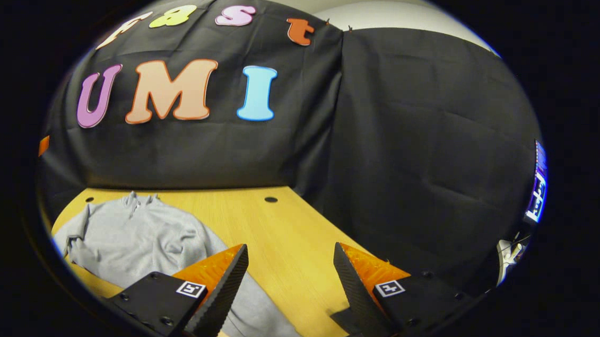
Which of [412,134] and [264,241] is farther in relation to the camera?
[412,134]

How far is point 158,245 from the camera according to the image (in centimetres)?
26.5

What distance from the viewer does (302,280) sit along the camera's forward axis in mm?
301

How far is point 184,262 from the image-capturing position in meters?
0.24

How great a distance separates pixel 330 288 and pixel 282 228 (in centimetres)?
26.9

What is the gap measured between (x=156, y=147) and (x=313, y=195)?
2.841 ft

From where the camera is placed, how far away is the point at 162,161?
0.56m

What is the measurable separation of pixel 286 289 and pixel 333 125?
0.95 m

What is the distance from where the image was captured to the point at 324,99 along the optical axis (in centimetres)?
93.5

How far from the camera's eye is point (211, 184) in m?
0.70

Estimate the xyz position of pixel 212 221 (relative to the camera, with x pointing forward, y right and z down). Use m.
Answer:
(0.468, -0.278, 0.191)

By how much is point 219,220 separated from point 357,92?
0.99m

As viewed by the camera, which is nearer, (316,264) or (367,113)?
(316,264)

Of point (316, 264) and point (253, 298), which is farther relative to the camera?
point (316, 264)

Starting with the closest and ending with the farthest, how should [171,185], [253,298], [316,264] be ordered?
[253,298]
[316,264]
[171,185]

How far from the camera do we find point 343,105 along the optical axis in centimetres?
93.5

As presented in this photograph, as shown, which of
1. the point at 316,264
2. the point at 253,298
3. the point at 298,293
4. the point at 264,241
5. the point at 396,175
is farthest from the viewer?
the point at 396,175

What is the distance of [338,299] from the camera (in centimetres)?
24.8

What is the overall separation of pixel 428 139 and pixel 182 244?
1.00 meters

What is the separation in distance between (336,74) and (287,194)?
897 millimetres

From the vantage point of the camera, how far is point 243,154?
0.74 metres

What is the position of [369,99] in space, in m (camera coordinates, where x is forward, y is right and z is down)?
(0.815, 0.384, -0.434)

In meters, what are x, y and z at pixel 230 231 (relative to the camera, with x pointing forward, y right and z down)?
(0.440, -0.203, 0.208)
